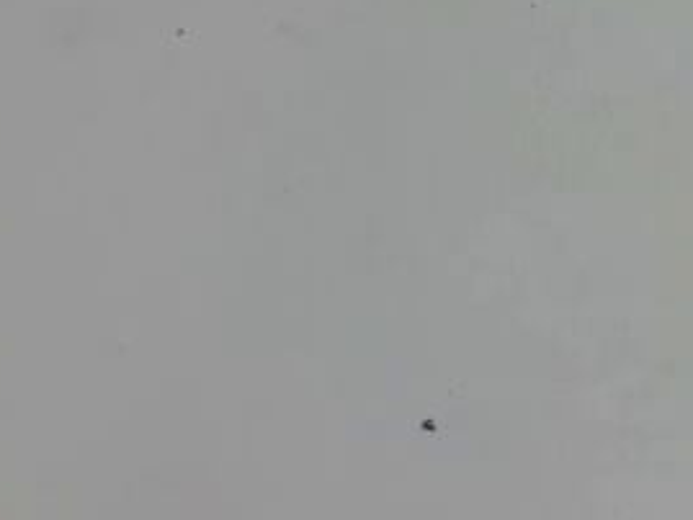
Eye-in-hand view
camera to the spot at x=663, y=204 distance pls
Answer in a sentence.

The spot at x=663, y=204 sits about 36.8 centimetres away.

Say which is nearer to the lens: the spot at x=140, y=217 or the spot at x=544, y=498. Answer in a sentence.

It's the spot at x=544, y=498.

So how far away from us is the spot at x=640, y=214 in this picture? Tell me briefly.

Around 36.7 centimetres.

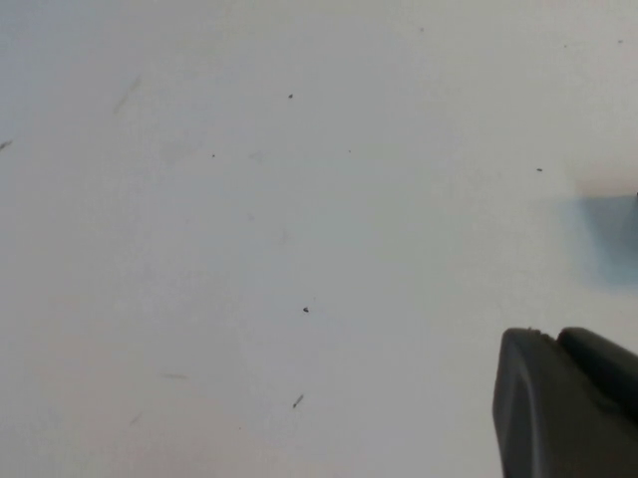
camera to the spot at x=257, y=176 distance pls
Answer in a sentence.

The spot at x=257, y=176 sits about 43.5 centimetres away.

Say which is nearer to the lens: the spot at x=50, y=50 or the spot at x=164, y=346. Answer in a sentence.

It's the spot at x=164, y=346.

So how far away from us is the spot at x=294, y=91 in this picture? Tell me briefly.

Around 52.3 centimetres.

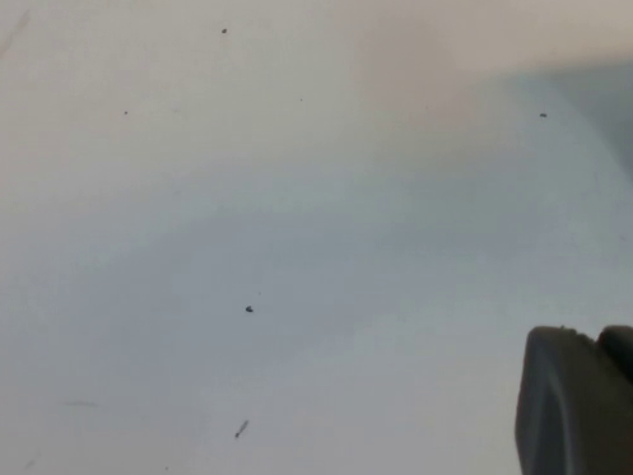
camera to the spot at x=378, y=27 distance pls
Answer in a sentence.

The spot at x=378, y=27 sits about 49.0 centimetres away.

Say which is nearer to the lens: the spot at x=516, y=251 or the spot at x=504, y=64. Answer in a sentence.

It's the spot at x=516, y=251.

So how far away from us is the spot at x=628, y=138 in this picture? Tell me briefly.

Around 38.1 centimetres.

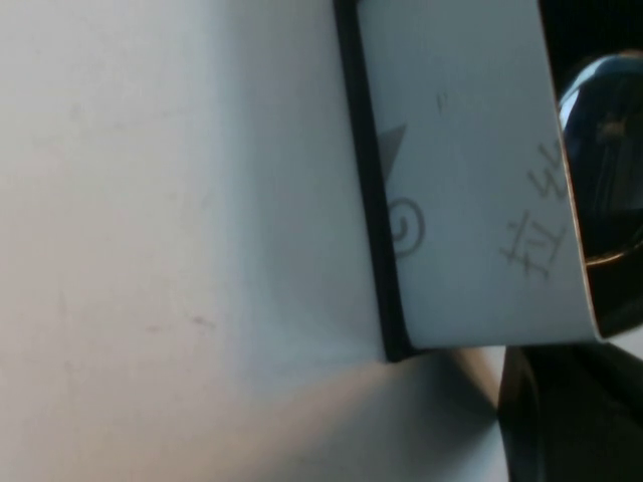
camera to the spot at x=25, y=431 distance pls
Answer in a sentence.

The spot at x=25, y=431 sits about 9.2 centimetres away.

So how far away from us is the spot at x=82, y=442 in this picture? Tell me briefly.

Around 9.6 centimetres.

